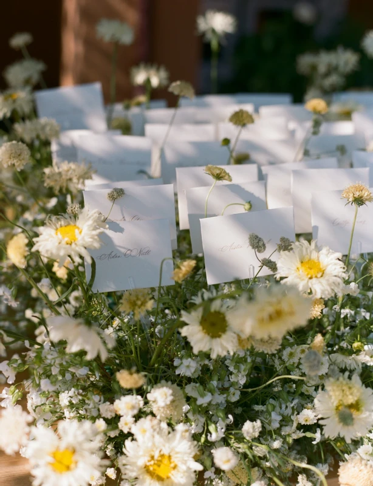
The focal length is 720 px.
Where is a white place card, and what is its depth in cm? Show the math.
Position in the image: (237, 246)
Endpoints: (205, 263), (291, 214)
Size in pixels = √((291 - 205)² + (263 - 214)²) = 99 px
Physical size ≈ 9.7 cm
Distance from the camera = focal length × physical size / size in pixels = 720 × 9.7 / 99 = 70.5 cm
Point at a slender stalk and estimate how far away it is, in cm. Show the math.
Position in the image: (112, 84)
Endpoints: (109, 128), (115, 42)
Size in pixels = √((115 - 109)² + (128 - 42)²) = 86 px
Physical size ≈ 13.1 cm
Distance from the camera = focal length × physical size / size in pixels = 720 × 13.1 / 86 = 109.7 cm
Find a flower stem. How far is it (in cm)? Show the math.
Position in the image: (352, 235)
Endpoints: (346, 267), (356, 204)
Size in pixels = √((356 - 346)² + (267 - 204)²) = 64 px
Physical size ≈ 6.1 cm
Distance from the camera = focal length × physical size / size in pixels = 720 × 6.1 / 64 = 68.6 cm
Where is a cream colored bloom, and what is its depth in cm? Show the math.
Position in the image: (270, 313)
Endpoints: (232, 321), (310, 304)
Size in pixels = √((310 - 232)² + (321 - 304)²) = 80 px
Physical size ≈ 6.4 cm
Distance from the camera = focal length × physical size / size in pixels = 720 × 6.4 / 80 = 57.6 cm
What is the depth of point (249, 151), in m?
0.94
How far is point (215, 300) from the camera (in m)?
0.59
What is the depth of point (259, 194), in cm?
76.7
